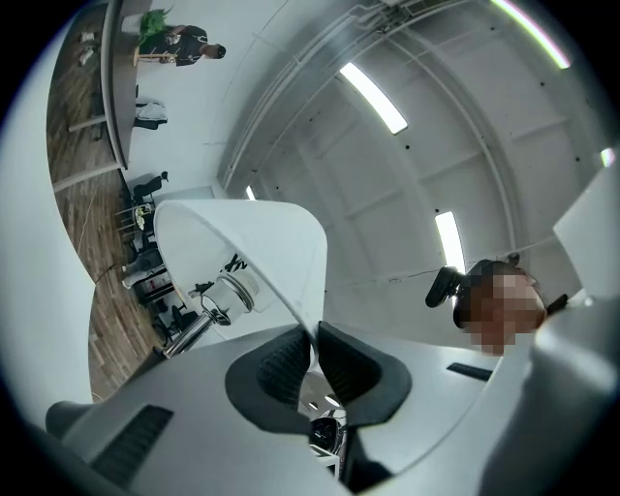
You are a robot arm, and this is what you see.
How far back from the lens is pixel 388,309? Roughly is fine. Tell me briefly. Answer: Depth: 3.0m.
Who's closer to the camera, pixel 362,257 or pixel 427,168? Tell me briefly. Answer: Pretty sure it's pixel 427,168.
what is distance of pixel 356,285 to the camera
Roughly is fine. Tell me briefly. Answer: Depth: 3.4m.
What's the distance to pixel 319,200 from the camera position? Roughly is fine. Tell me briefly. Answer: That's 3.3m.
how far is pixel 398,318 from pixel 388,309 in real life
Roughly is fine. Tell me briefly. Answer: Around 0.3m.
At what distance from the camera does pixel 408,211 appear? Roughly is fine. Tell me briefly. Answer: It's 2.2m away.
